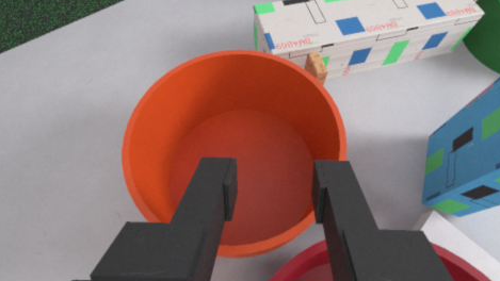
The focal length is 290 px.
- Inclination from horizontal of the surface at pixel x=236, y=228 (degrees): 0°
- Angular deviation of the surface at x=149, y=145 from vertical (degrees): 1°
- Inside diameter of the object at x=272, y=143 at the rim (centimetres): 10.9 cm
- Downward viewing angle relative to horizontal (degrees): 65°
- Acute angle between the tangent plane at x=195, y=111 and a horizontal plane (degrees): 86°
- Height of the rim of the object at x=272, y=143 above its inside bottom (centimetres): 6.3 cm
